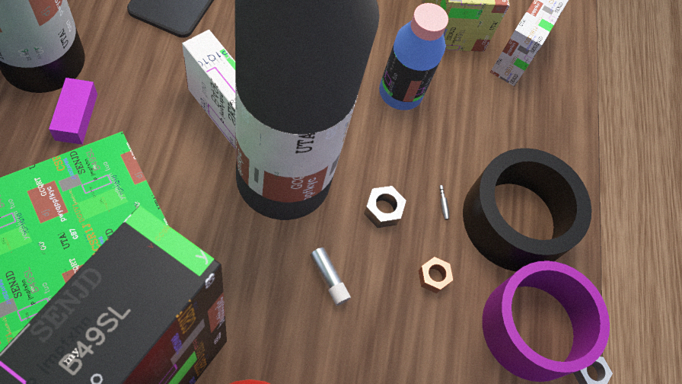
Measured point to point, the block located at (73, 111) and the box located at (212, 80) are 13.3 centimetres apart.
Measured from the camera, the closer of point (123, 283) and point (104, 211) is point (123, 283).
Checking point (364, 188) against point (84, 241), the one with less depth is point (84, 241).
Of point (160, 288) and the block located at (73, 111), the camera is farther from the block located at (73, 111).
From where the picture was taken, the box located at (212, 80) is about 55.2 centimetres away.
The distance from the camera to point (662, 347) is 125.2 centimetres.
Measured from the camera, point (347, 339) is 54.9 centimetres away.
The Euclidean distance from point (123, 283) to point (104, 211) measures 22.0 centimetres.
